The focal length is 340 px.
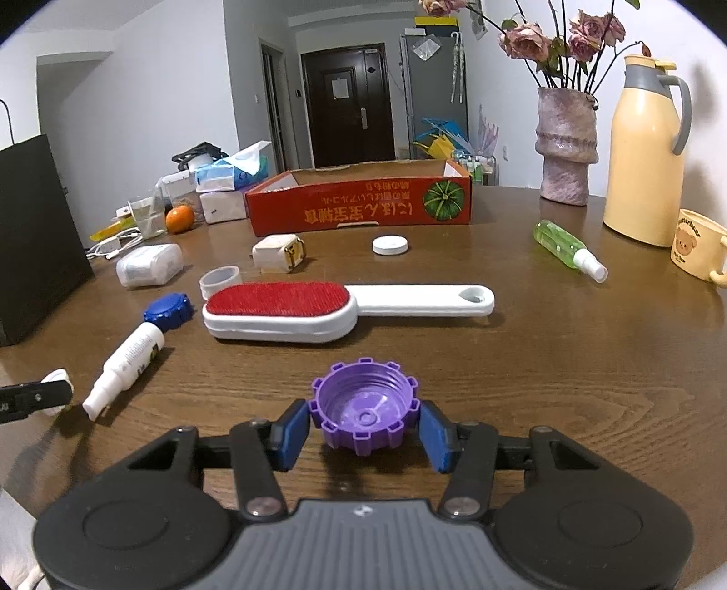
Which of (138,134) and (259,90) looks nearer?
(138,134)

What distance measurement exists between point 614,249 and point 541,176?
1115 millimetres

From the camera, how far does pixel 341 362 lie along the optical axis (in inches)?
8.96

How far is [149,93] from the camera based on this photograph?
2.09 meters

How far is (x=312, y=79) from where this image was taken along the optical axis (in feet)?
12.30

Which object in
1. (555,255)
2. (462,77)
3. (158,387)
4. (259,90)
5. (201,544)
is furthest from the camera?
(259,90)

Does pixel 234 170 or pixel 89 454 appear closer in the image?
pixel 89 454

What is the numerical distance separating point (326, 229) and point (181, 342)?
28.1 centimetres

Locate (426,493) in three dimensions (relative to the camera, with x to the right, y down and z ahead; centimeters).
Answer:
(2.9, 7.8, 14.4)

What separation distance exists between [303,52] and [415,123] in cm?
253.6

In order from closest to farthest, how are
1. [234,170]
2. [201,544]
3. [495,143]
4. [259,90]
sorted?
[201,544], [234,170], [495,143], [259,90]

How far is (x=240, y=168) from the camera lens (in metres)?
0.57

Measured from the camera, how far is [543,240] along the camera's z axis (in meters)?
0.36

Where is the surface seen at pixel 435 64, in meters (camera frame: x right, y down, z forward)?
(0.625, -2.337, 2.271)

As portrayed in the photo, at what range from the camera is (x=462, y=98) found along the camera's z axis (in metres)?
2.44

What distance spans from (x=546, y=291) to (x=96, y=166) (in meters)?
4.14

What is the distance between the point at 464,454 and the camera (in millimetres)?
79

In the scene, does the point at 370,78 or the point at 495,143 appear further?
the point at 370,78

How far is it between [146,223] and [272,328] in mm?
592

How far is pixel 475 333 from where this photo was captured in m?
0.24

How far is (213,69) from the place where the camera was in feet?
6.61

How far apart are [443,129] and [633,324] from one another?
2625 mm

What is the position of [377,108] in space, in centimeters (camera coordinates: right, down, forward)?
(17.8, -303.8, 396.2)
